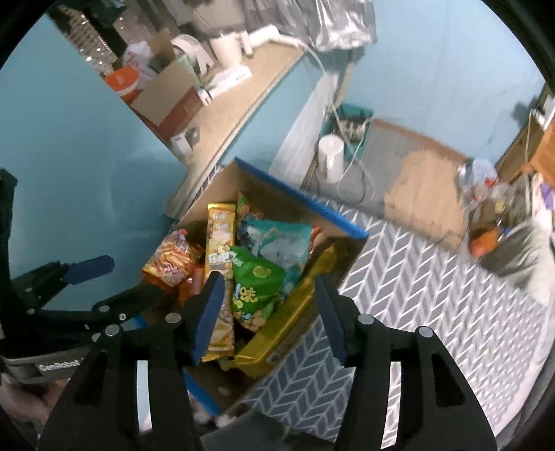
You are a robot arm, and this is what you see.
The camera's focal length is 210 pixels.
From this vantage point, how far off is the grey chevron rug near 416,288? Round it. Depth: 28 cm.
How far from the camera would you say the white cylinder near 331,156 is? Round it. I'd say 91 cm.
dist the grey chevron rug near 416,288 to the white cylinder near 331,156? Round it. I'd say 75 cm.
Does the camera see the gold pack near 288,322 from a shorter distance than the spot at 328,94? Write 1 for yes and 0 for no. 1
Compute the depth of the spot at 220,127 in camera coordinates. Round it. Roughly 45 cm.
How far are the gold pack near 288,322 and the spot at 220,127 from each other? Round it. It's about 43 cm.
